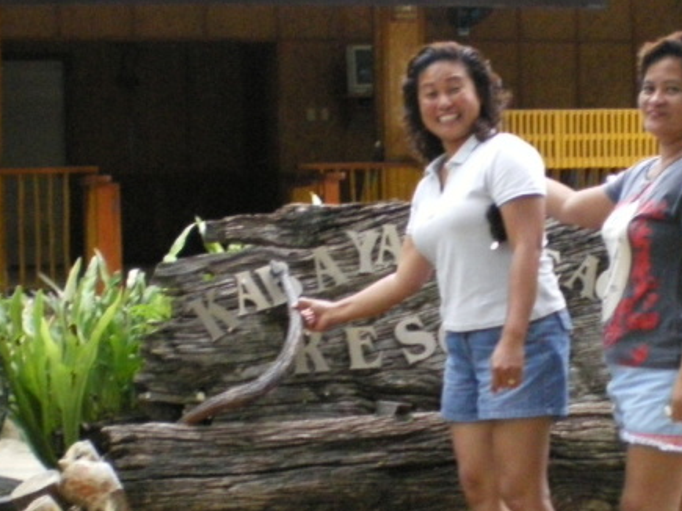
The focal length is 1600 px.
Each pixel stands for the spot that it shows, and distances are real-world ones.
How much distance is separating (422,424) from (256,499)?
0.57m

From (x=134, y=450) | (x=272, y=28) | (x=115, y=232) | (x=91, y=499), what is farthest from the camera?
(x=272, y=28)

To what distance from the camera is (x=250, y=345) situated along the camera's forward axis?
16.5 ft

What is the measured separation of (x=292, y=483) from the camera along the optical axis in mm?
4679

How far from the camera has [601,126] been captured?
1134 cm

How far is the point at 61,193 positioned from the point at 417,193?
7441 millimetres

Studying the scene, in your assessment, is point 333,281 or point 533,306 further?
point 333,281

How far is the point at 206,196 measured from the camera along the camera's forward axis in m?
16.9

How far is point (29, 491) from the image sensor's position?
4.26 m

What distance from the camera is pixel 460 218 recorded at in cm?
425

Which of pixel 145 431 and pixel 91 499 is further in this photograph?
pixel 145 431

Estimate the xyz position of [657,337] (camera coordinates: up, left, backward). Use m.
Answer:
(-0.21, -0.79, -3.98)

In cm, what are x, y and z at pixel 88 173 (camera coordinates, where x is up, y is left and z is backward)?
(57, 175, -1116)

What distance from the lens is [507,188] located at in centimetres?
414

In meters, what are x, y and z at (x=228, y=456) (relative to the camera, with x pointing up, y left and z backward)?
(-0.58, 0.33, -4.66)

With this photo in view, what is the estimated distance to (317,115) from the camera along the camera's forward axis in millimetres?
14424

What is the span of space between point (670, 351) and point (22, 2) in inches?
273

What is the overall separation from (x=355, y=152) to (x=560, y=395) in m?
10.3

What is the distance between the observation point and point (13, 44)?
565 inches

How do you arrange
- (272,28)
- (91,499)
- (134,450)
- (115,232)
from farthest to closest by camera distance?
(272,28)
(115,232)
(134,450)
(91,499)

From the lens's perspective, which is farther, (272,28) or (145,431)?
(272,28)

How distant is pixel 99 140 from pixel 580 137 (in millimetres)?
6572

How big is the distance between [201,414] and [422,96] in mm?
1188
